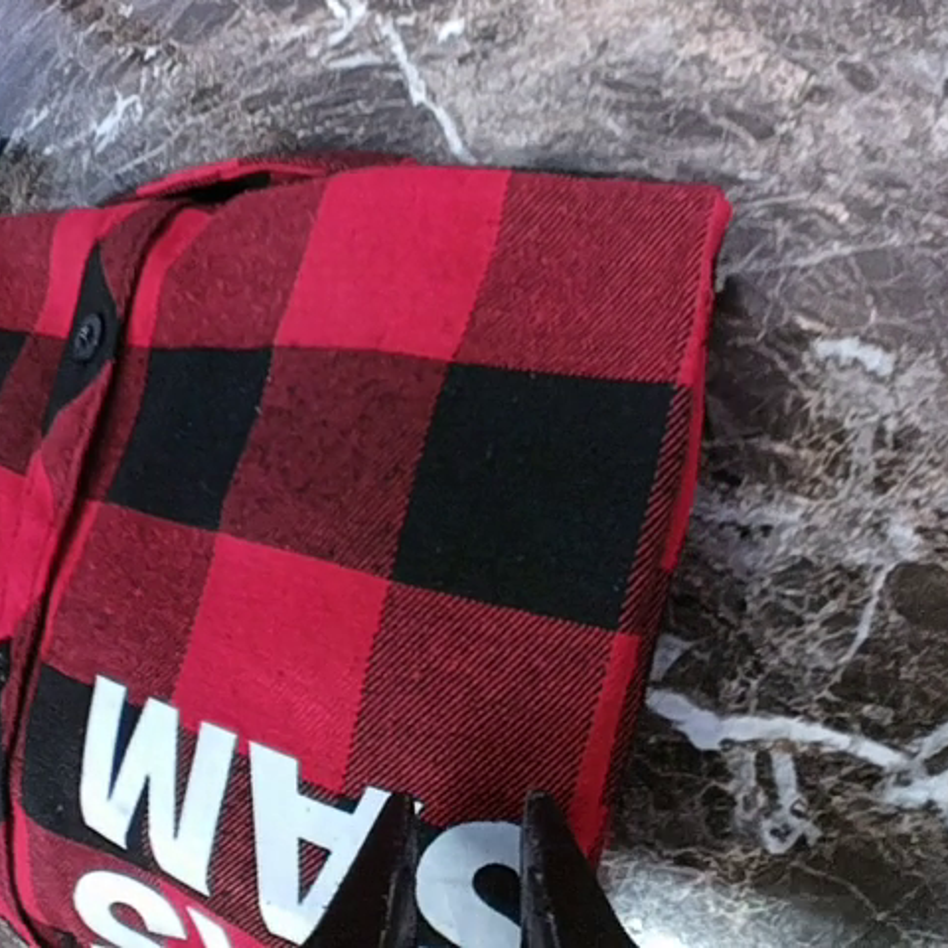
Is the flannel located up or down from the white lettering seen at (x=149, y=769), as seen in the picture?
Up

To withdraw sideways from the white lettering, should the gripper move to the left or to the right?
Right

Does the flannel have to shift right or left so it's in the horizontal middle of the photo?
Right

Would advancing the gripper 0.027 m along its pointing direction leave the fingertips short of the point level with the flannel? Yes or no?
Yes

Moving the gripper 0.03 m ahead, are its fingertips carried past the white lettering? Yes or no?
Yes

